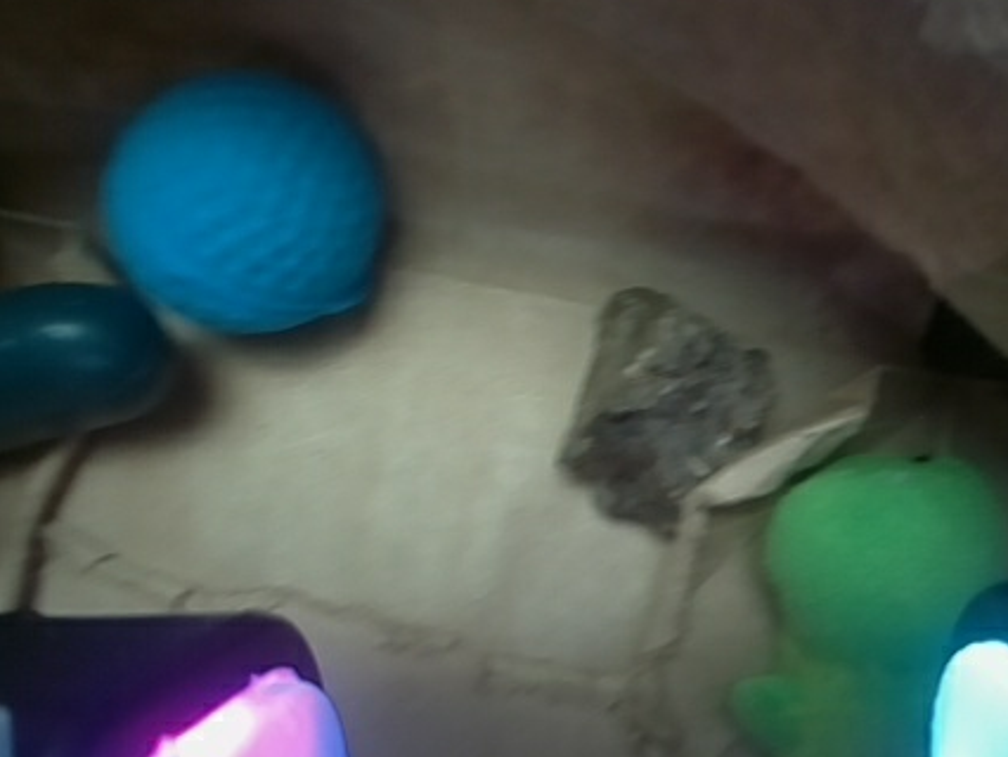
Does the blue yarn ball fit in 6 cm of space side to side? True or false? true
Work out how far the blue yarn ball is from the camera's viewpoint. Give it in cm. Reply in plain English. The blue yarn ball is at a depth of 11.0 cm.
Quick one: depth of the rock at <677, 398>, in cm? Reply in plain English. The z-distance from the camera to the rock at <677, 398> is 11.9 cm.
